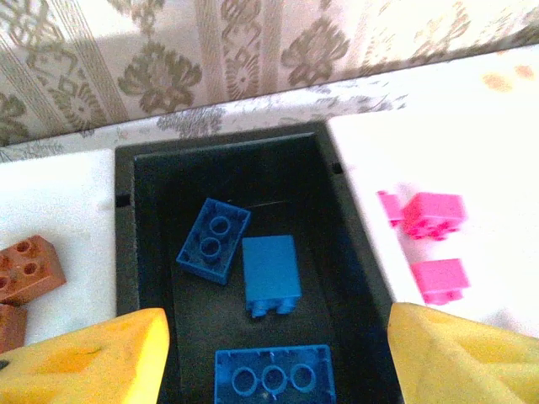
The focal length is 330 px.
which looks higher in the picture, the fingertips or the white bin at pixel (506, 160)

The white bin at pixel (506, 160) is higher in the picture.

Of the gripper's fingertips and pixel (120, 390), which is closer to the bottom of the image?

Pixel (120, 390) is nearer the bottom of the image than the gripper's fingertips.

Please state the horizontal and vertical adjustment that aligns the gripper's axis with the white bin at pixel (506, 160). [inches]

It's 8.2 in to the right and 0.8 in down.

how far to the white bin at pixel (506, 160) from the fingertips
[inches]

Something like 11.7 in.

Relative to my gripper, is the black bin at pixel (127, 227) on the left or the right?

Left, that's it.

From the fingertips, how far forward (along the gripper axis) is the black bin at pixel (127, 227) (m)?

Approx. 0.065 m.

